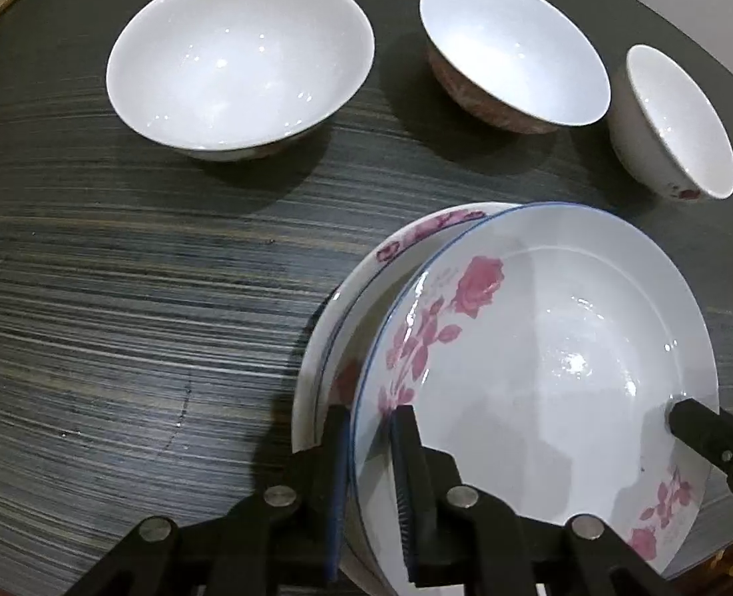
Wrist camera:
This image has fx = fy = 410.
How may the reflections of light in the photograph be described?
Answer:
Bright highlights on glossy surfaces.
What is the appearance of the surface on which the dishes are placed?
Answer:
The dishes are placed on a dark grey surface with a streaked, wood-like pattern.
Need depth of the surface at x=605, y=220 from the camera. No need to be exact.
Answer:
15 cm.
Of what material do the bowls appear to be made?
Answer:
The bowls appear to be made of glazed ceramic or a similar glossy material.
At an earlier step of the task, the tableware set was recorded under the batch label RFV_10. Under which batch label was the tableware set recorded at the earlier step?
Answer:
The tableware set was recorded under the batch label RFV_10.
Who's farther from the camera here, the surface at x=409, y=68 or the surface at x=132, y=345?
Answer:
The surface at x=409, y=68.
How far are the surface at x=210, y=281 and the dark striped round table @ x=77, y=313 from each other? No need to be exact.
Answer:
7 cm.
